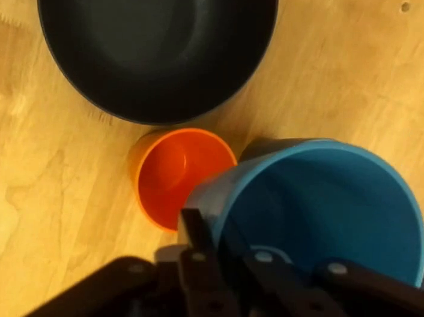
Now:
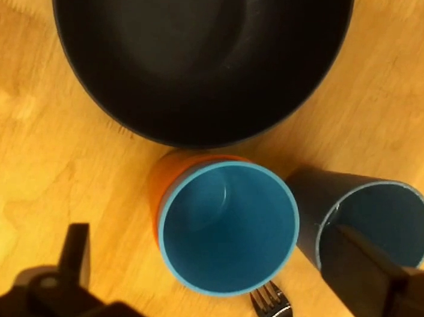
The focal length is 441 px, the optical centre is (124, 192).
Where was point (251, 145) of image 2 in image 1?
[211, 122]
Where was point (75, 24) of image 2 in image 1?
[57, 30]
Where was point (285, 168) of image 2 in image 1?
[242, 141]
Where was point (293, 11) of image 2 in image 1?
[233, 8]
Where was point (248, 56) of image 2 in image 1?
[202, 48]
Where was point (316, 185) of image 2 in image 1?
[267, 150]
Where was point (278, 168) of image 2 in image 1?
[236, 141]
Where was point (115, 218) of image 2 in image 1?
[102, 195]
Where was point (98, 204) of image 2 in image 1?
[86, 183]
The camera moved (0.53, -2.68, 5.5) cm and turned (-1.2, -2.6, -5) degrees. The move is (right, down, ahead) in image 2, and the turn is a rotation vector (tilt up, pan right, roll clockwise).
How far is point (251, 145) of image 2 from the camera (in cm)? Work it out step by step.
In image 1: (211, 122)
Lens distortion: small
Without the rotation = (211, 122) rotated by (1.2, 2.6, 5) degrees = (239, 121)
Disparity in y = 121 - 145 = -24 px
Pixels from centre = 121 - 192 = -71 px
Depth = (focal length × move down - pixels from centre × move ahead) / disparity = (441 × (-2.68) - (-71) × 5.5) / (-24) = (-1181.88 - (-390.5)) / (-24) = -791.38 / (-24) = 33.0 cm
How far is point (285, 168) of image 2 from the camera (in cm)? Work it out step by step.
In image 1: (242, 141)
Lens distortion: small
Without the rotation = (242, 141) rotated by (1.2, 2.6, 5) degrees = (269, 142)
Disparity in y = 142 - 168 = -26 px
Pixels from centre = 142 - 192 = -50 px
Depth = (focal length × move down - pixels from centre × move ahead) / disparity = (441 × (-2.68) - (-50) × 5.5) / (-26) = (-1181.88 - (-275)) / (-26) = -906.88 / (-26) = 34.9 cm
